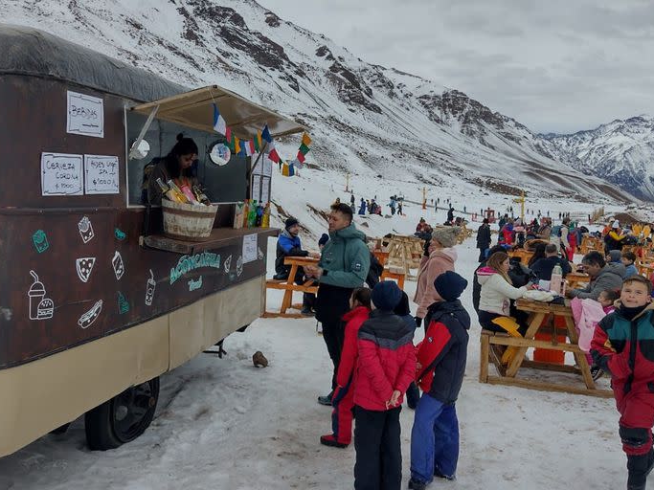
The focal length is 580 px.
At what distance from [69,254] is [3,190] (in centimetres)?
57

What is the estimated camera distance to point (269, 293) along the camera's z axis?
1166 centimetres

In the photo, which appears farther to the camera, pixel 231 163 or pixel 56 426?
pixel 231 163

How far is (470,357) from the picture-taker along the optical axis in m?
7.84

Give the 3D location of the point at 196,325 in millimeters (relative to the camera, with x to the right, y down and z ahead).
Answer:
(-1213, 754, 5448)

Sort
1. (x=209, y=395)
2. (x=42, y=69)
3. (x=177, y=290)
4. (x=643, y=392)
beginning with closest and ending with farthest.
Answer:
(x=42, y=69) < (x=643, y=392) < (x=177, y=290) < (x=209, y=395)

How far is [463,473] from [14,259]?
353 centimetres

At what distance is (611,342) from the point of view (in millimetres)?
4081

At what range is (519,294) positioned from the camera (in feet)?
21.7

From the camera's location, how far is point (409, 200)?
59293 mm

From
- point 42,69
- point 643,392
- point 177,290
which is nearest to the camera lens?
point 42,69

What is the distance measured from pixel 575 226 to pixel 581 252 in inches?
173

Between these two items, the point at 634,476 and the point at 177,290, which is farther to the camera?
the point at 177,290

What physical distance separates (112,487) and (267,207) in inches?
150

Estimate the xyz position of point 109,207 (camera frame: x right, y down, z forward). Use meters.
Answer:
(-1.48, -0.26, 4.00)

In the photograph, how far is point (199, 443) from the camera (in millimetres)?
4940

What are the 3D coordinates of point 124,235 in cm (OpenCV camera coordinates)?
(-145, -7, 419)

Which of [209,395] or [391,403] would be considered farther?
[209,395]

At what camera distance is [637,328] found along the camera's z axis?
3979 millimetres

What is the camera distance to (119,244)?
4132 mm

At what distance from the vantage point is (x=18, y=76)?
3262 millimetres

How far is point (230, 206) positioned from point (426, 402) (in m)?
3.14

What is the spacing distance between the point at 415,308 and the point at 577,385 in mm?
4649
